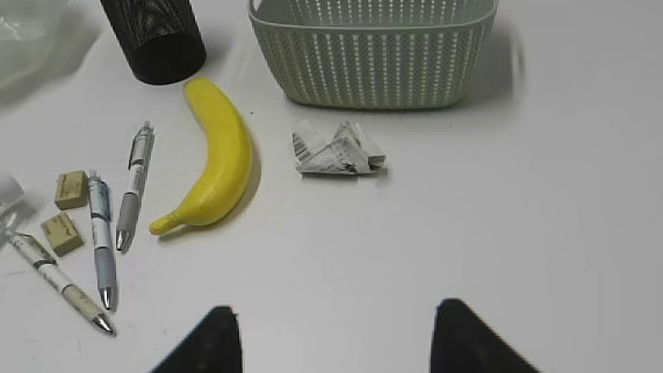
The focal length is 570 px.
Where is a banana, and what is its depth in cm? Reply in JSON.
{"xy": [220, 187], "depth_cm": 43.5}
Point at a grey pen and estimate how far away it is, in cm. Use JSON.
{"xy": [143, 144], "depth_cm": 50.9}
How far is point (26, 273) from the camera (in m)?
0.44
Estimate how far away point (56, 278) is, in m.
0.42
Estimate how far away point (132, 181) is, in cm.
47.9
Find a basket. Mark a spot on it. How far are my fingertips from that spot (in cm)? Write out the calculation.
Where the fingertips would meet: at (337, 344), depth ≈ 12.1 cm
Basket: at (354, 37), depth ≈ 44.4 cm
Forward = object depth - fingertip depth = 44.4 - 12.1 = 32.3 cm
Right of the fingertips ≈ 1.0 cm
Down from the fingertips ≈ -17.1 cm
Straight-line distance = √(forward² + right² + down²) = √(32.3² + 1.0² + (-17.1)²) = 36.6 cm
